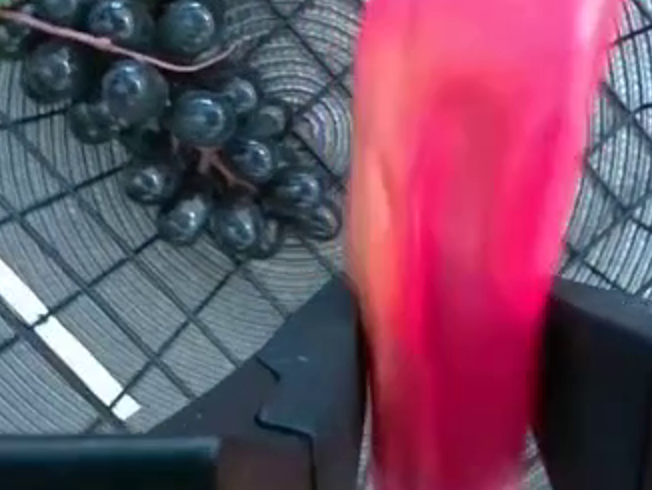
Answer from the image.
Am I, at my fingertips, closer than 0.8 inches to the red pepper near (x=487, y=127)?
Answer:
No
